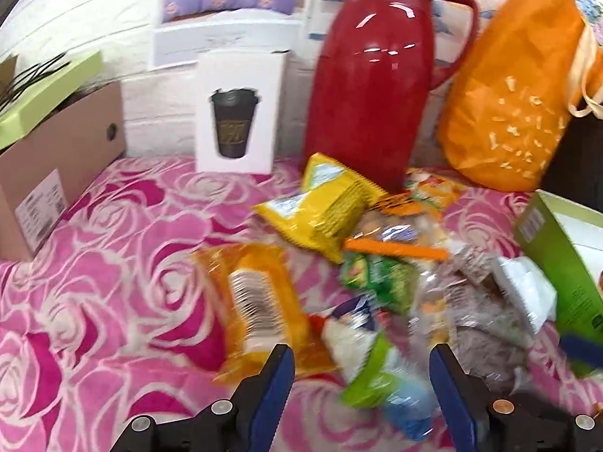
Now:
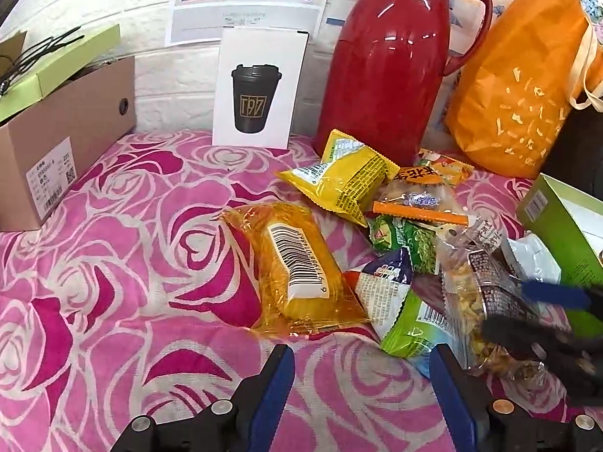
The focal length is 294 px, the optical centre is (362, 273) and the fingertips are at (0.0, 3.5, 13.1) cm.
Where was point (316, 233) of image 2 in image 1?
[283, 276]
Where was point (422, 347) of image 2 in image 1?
[387, 397]
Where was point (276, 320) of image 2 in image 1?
[241, 367]
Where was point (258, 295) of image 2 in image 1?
[227, 339]
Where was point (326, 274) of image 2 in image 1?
[289, 322]
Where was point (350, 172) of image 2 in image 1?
[325, 203]
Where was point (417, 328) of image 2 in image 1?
[382, 378]
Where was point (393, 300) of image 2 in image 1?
[359, 348]
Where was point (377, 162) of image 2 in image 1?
[355, 190]
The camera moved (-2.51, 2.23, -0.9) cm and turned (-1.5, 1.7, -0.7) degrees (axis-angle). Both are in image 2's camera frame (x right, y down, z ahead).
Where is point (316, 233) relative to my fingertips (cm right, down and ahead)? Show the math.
Match in image 1: (283, 276)
Lens distortion: small
Without the rotation = (283, 276) rotated by (1.5, -1.7, 0.7) degrees = (274, 267)
Shift in x = 274 - 316 = -42 px
Pixels from centre = 274 - 362 = -88 px
Depth = (focal length * move right - pixels from centre * move ahead) / shift = (294 * (-2.51) - (-88) * (-0.9)) / (-42) = (-737.94 - 79.2) / (-42) = -817.14 / (-42) = 19.5 cm
Right of the camera = (x - centre x) * depth / focal length = (316 - 362) * 19.5 / 294 = -3.1 cm
Down from the camera = (y - centre y) * depth / focal length = (233 - 273) * 19.5 / 294 = -2.7 cm
From the fingertips = (right, down, depth) - fingertips = (-3.1, -2.7, 19.5) - (0.0, 3.5, 13.1) = (-3.1, -6.2, 6.4) cm
Would the fingertips close on that exact spot? no
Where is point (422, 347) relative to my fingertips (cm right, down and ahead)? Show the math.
Match in image 1: (387, 397)
Lens distortion: small
Without the rotation = (387, 397) rotated by (1.5, -1.7, 0.7) degrees = (377, 388)
Shift in x = 377 - 422 = -45 px
Pixels from centre = 377 - 362 = 15 px
Depth = (focal length * move right - pixels from centre * move ahead) / shift = (294 * (-2.51) - 15 * (-0.9)) / (-45) = (-737.94 - (-13.5)) / (-45) = -724.44 / (-45) = 16.1 cm
Right of the camera ~ 3.4 cm
Down from the camera ~ 4.2 cm
From the fingertips = (right, down, depth) - fingertips = (3.4, 4.2, 16.1) - (0.0, 3.5, 13.1) = (3.4, 0.7, 3.0) cm
Would the fingertips close on that exact spot? no
